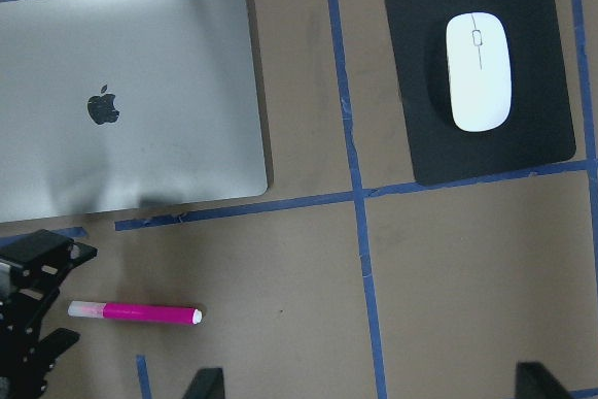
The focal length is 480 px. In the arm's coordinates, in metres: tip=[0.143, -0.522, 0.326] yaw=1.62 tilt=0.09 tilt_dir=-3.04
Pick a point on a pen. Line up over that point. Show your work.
Pen: at (78, 308)
Where the gripper would land: (346, 253)
Gap right in the image ≈ -0.276 m
Gap up in the image ≈ -0.048 m
Image right, in the arm's axes = (cos(yaw), sin(yaw)) = (cos(1.62), sin(1.62)) = (-0.049, 0.999)
Image up, in the arm's axes = (-sin(yaw), cos(yaw)) = (-0.999, -0.049)
Move = gap right × image right + gap up × image up = -0.276 × (-0.049, 0.999) + (-0.048) × (-0.999, -0.049) = (0.061, -0.273) m
Target = tip + move = (0.143, -0.522) + (0.061, -0.273) = (0.204, -0.795) m
Distance to move = √(0.061² + (-0.273)²) = 0.280 m
Lined up to begin with (within 0.02 m)? 0.280 ≥ 0.02, so no
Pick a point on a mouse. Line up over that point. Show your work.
Mouse: at (477, 42)
Where the gripper would land: (346, 253)
Gap right in the image ≈ 0.127 m
Gap up in the image ≈ 0.200 m
Image right, in the arm's axes = (cos(yaw), sin(yaw)) = (cos(1.62), sin(1.62)) = (-0.049, 0.999)
Image up, in the arm's axes = (-sin(yaw), cos(yaw)) = (-0.999, -0.049)
Move = gap right × image right + gap up × image up = 0.127 × (-0.049, 0.999) + 0.200 × (-0.999, -0.049) = (-0.206, 0.117) m
Target = tip + move = (0.143, -0.522) + (-0.206, 0.117) = (-0.063, -0.405) m
Distance to move = √((-0.206)² + 0.117²) = 0.237 m
Lined up to begin with (within 0.02 m)? 0.237 ≥ 0.02, so no
